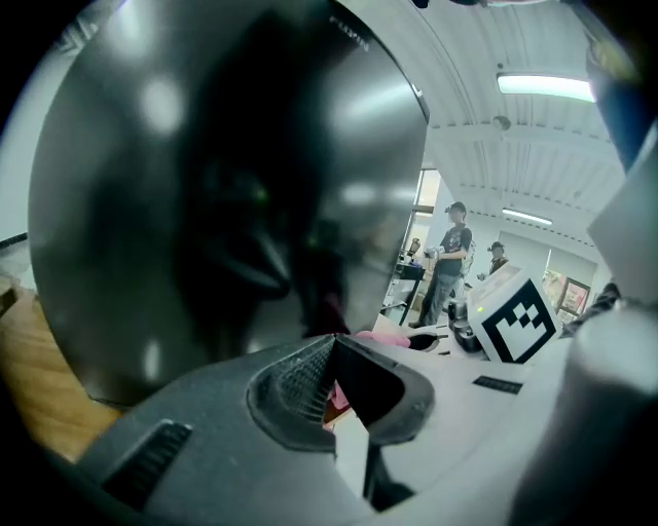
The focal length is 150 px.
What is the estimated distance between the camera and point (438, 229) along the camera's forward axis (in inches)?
177.14

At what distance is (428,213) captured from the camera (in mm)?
5113

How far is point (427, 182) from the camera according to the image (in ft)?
17.122

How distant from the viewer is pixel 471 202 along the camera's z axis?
3159 mm

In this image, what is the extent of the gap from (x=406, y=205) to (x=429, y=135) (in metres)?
2.648

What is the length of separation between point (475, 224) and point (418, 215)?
82.99 inches

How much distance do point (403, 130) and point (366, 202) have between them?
125 mm

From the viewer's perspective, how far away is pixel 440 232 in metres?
4.410

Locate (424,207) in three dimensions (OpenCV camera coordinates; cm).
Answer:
(348.1, -198.8, 528.3)

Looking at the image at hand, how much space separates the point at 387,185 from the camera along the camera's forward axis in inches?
7.18

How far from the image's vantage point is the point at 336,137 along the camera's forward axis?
0.121m

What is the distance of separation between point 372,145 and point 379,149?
0.013 m

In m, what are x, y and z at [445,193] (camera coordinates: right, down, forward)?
(3.818, -2.217, 4.364)

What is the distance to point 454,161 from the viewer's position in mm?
2165

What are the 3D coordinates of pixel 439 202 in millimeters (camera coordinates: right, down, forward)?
(3664, -1932, 4568)

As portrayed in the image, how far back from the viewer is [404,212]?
0.227m
